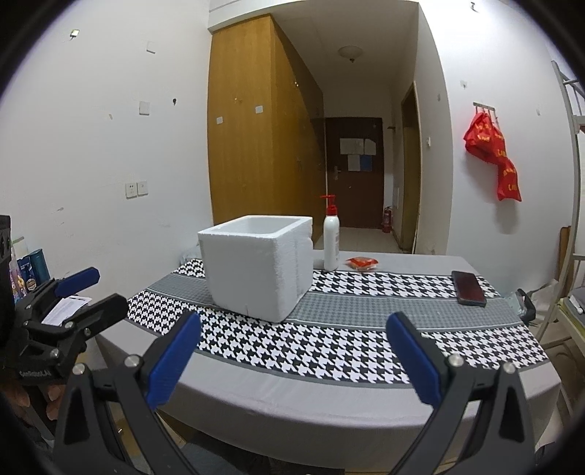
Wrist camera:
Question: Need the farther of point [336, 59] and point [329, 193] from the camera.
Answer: That would be point [329, 193].

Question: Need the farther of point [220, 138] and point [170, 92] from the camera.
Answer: That would be point [220, 138].

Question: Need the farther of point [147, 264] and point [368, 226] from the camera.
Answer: That would be point [368, 226].

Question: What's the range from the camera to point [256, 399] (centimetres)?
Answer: Close to 24 cm.

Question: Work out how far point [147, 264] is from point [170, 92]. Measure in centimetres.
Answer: That's roughly 121 cm.

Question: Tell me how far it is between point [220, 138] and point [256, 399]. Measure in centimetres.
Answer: Just about 184 cm.

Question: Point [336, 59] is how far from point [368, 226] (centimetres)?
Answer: Around 291 cm, point to point.

